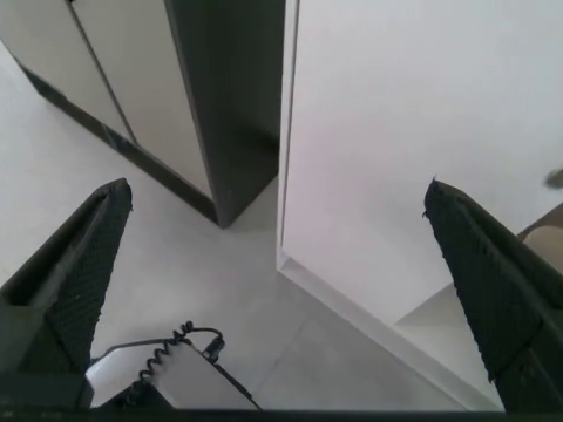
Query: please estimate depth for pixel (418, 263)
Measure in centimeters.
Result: Estimated at 46.8 cm.
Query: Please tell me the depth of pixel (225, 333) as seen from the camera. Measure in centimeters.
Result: Approximately 88.4 cm.
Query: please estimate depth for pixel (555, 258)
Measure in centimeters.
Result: Somewhere near 55.3 cm.
